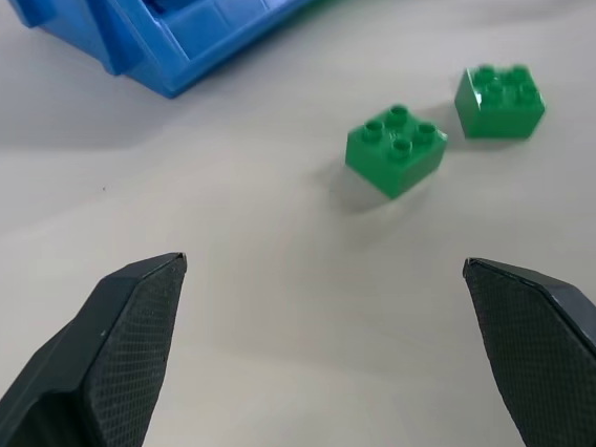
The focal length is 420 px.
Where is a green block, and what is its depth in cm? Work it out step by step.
Position in the image: (396, 148)
Endpoints: (364, 125), (428, 174)
Size in the image = sqrt((428 - 364)^2 + (174 - 125)^2) = 81 px
True size: about 3.8 cm
Distance = focal length * true size / size in the image = 420 * 3.8 / 81 = 19.7 cm
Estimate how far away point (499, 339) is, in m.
0.086
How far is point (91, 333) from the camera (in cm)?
6.3
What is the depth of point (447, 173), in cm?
19.8
